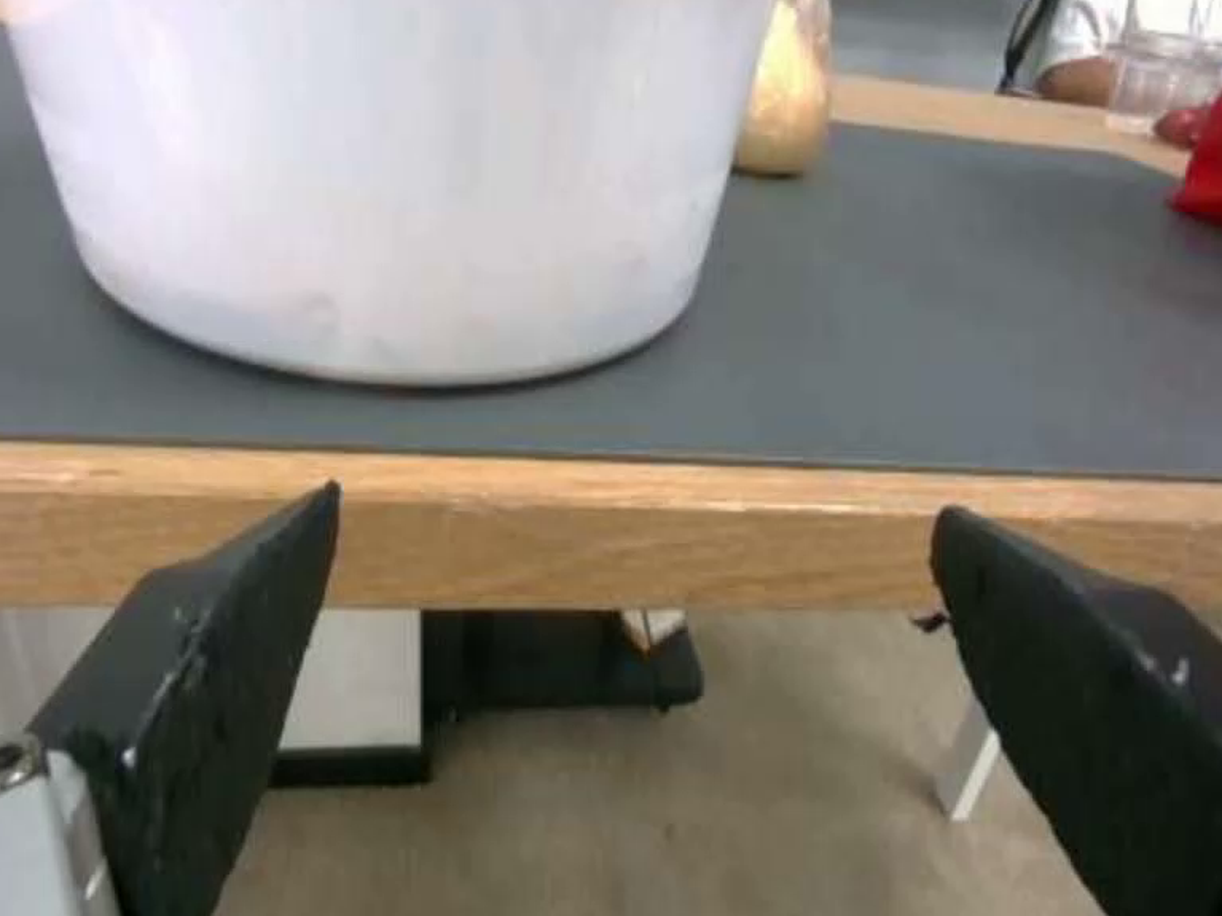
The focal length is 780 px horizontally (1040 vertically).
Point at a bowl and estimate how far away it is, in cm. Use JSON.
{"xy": [400, 166], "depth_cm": 17.3}
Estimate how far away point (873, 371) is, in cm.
23.6
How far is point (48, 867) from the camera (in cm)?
6.7
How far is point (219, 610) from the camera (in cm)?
9.2
